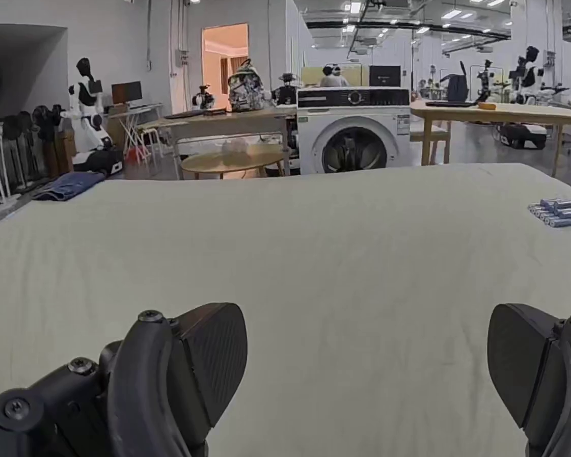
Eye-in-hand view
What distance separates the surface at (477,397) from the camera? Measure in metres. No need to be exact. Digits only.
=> 0.24
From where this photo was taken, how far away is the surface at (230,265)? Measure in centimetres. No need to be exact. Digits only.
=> 54
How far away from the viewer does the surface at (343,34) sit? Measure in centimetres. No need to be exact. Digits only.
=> 681
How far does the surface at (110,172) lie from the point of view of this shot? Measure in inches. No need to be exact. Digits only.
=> 134
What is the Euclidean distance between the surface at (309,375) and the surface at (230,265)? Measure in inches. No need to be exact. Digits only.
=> 11
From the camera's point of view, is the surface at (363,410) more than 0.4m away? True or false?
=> False
